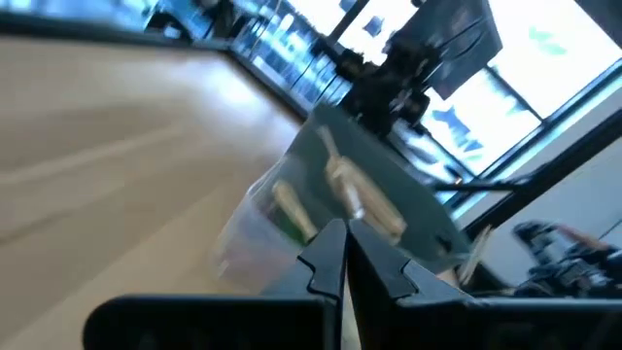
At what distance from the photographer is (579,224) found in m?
2.920

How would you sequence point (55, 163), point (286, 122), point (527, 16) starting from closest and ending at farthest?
point (55, 163), point (286, 122), point (527, 16)

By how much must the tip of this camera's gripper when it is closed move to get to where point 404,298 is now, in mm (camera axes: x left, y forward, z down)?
(-6, -52, 3)

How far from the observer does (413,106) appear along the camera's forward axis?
0.547 meters

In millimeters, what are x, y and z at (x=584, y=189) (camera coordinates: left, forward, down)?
(-2451, 2817, 99)

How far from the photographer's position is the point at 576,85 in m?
2.996

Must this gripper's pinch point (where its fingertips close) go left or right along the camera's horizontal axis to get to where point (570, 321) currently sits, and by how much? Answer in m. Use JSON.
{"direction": "right", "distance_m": 0.019}

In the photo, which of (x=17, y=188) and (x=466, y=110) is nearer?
(x=17, y=188)

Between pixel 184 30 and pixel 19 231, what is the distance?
0.487 m

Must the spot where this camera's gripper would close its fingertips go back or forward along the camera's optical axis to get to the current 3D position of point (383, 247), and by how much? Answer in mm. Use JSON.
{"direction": "back", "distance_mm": 28}

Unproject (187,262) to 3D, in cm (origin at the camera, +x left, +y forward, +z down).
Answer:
(10.4, 25.7, 7.0)

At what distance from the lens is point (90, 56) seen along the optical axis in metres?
0.369

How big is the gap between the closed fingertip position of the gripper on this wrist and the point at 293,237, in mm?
220

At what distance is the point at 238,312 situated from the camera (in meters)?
0.035

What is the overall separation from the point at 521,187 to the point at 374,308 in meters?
0.763

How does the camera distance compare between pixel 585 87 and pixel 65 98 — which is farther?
pixel 585 87

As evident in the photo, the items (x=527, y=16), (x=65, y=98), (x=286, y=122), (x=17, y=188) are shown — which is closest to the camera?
(x=17, y=188)

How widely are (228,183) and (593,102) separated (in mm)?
3749

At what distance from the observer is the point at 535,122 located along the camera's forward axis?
320.4 cm

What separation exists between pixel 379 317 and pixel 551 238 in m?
0.932

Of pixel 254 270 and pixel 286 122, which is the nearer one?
pixel 254 270

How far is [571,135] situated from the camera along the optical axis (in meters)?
2.899

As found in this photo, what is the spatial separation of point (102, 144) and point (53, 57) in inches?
4.97

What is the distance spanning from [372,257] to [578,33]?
3.917 m

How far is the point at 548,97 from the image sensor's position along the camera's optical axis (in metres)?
3.088

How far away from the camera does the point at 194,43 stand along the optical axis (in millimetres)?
599

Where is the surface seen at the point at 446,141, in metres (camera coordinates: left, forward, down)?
(-1.469, 3.474, -0.406)
